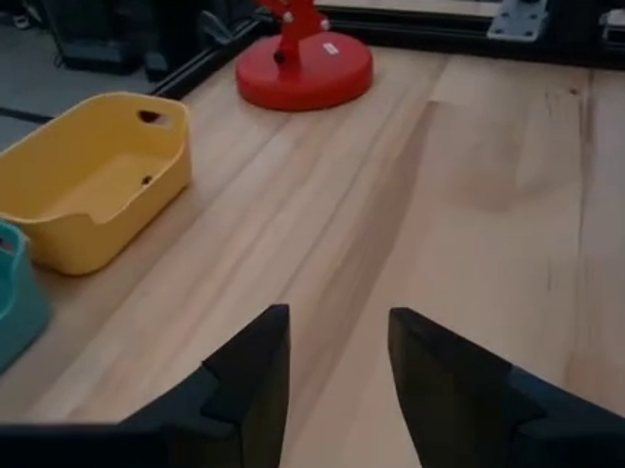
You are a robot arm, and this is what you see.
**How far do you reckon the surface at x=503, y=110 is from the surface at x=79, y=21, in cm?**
270.1

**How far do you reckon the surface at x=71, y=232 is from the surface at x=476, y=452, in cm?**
27.6

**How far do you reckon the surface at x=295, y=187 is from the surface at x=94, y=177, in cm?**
17.0

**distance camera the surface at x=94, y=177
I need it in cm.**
38.8

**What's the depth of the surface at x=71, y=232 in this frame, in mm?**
282

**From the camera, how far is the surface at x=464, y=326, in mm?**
269

